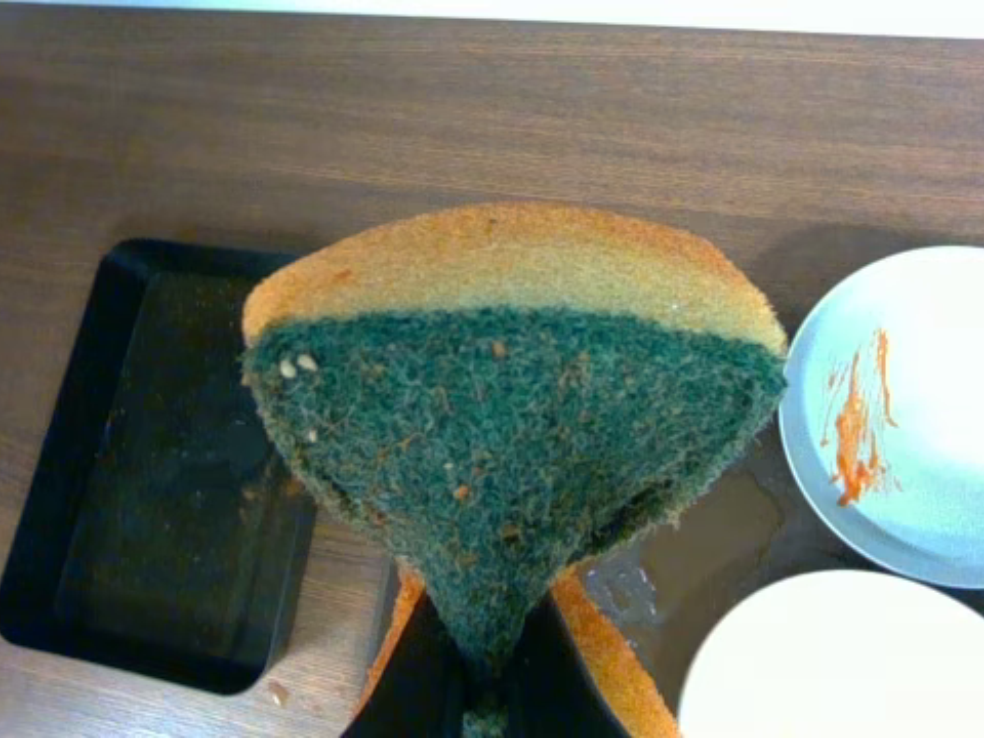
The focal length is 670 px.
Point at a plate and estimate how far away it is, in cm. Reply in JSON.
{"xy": [964, 411], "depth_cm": 38.2}
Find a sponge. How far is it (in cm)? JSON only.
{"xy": [517, 355], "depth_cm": 6.4}
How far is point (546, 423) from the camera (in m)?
0.067
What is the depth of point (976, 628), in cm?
35.1
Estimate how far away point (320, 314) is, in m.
0.065
